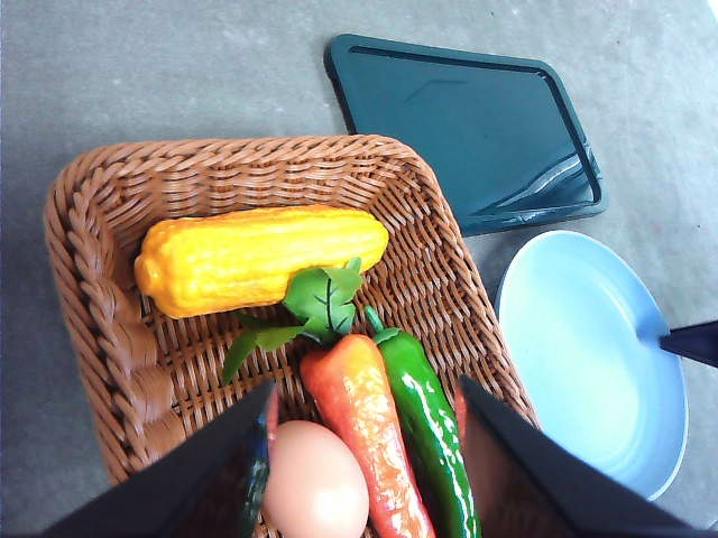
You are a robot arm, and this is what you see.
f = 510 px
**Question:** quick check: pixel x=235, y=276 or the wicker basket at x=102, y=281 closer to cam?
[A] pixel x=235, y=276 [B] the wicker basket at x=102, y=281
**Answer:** B

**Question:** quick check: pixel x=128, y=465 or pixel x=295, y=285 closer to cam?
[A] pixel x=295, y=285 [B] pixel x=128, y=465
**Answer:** B

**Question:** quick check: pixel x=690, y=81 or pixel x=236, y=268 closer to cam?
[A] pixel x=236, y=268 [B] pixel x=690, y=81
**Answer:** A

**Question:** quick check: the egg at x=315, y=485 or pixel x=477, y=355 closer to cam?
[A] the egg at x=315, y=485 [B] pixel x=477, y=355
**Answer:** A

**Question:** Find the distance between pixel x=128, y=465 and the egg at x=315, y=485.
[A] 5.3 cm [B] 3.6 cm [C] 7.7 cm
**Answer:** C

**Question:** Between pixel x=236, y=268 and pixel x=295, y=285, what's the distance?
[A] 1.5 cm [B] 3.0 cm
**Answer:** B

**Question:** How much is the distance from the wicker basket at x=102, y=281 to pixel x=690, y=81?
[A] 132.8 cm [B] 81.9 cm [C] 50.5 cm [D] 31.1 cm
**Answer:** B

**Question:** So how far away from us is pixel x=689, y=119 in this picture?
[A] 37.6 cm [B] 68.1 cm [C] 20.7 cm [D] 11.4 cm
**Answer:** B

